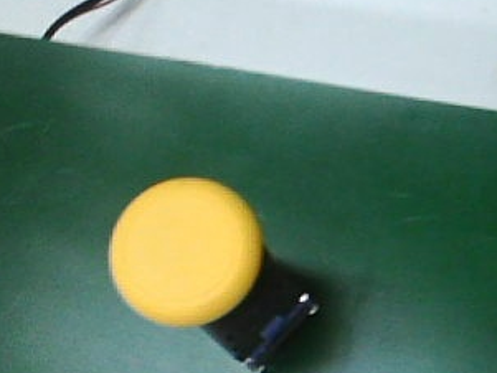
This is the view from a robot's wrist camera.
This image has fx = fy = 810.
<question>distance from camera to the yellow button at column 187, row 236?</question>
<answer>18.8 cm</answer>
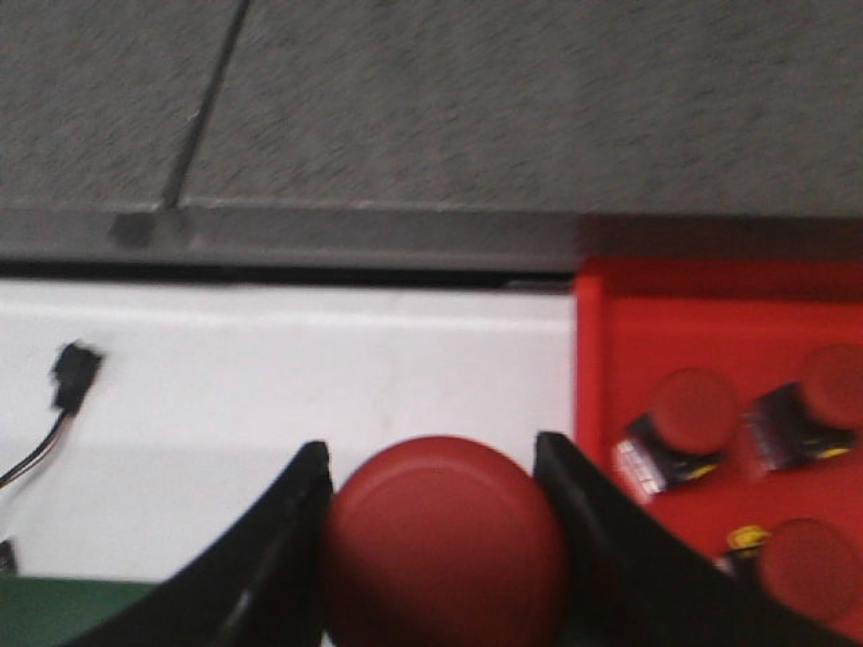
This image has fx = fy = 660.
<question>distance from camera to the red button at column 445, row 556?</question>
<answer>8.9 cm</answer>
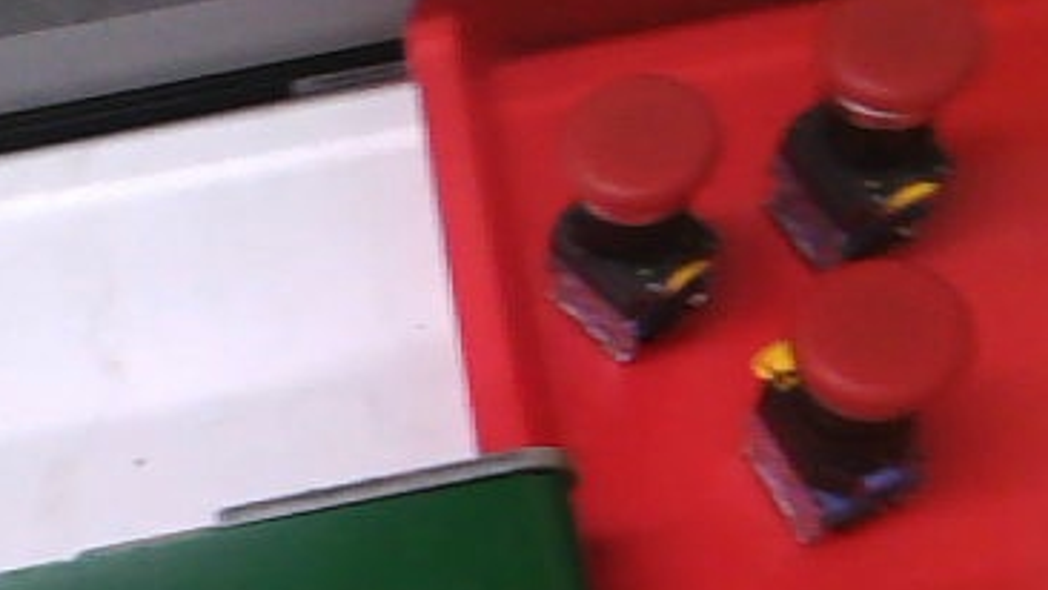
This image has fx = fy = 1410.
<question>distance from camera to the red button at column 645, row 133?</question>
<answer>33.0 cm</answer>
